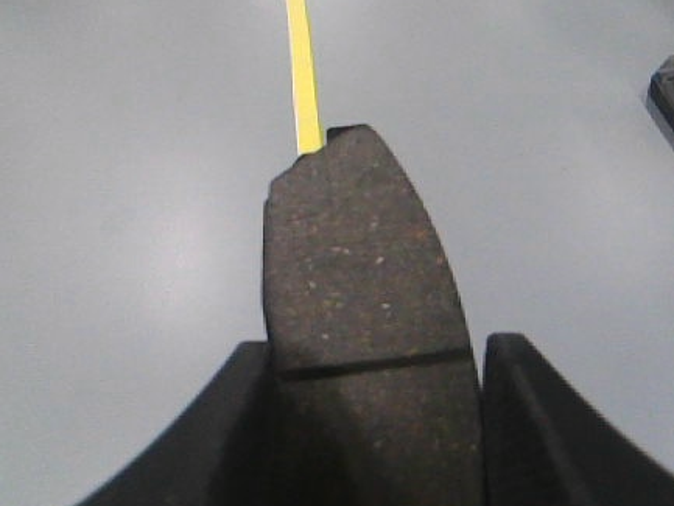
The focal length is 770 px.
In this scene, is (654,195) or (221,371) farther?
(654,195)

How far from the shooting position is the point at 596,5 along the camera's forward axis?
6.762 ft

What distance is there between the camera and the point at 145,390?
1.32 meters

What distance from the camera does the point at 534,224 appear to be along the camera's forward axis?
4.934ft

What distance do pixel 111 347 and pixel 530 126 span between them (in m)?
1.01

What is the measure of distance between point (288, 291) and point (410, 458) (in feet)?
0.12

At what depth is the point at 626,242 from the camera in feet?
4.76

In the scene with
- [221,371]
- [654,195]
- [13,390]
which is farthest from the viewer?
[654,195]

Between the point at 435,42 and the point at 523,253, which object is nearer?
the point at 523,253

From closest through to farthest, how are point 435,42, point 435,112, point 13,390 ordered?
1. point 13,390
2. point 435,112
3. point 435,42

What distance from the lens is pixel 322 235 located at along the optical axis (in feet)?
0.50

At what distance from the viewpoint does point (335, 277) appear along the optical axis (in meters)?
0.15

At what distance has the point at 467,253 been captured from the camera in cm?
147.1

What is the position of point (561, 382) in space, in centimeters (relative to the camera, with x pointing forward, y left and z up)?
(12.1, -3.5, -2.0)

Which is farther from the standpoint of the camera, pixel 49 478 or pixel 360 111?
pixel 360 111

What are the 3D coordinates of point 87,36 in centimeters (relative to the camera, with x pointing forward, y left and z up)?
(218.2, 70.4, 61.4)

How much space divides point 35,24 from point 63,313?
1.18 metres

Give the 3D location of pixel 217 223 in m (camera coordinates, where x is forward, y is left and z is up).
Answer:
(1.578, 0.244, 0.061)

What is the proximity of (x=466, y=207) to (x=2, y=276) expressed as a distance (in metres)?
0.92

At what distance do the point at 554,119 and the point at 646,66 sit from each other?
320 mm

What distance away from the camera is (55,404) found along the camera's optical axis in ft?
4.33

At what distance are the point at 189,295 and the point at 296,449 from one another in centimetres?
134.8

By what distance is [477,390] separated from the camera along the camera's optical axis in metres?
0.14
